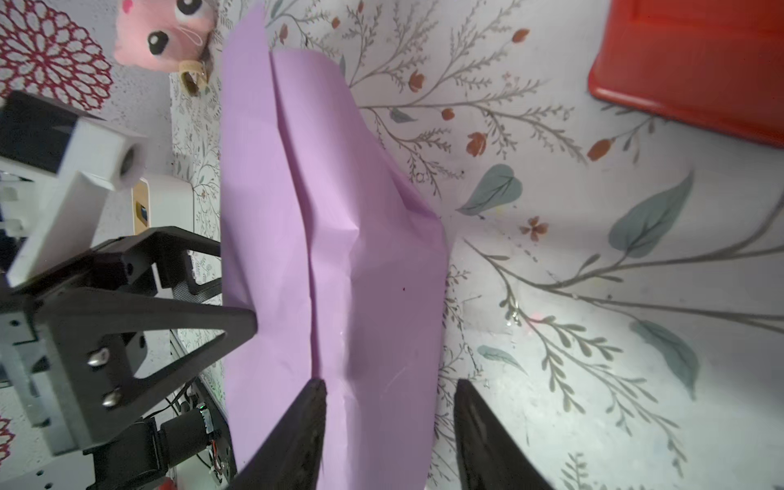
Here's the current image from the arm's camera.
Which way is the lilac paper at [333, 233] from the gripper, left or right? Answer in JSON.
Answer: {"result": "left"}
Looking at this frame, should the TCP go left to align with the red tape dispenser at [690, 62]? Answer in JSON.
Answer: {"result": false}
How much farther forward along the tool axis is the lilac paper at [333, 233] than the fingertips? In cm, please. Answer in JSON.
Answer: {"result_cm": 3.5}
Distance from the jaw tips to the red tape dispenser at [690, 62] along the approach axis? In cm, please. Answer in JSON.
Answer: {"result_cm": 1.5}
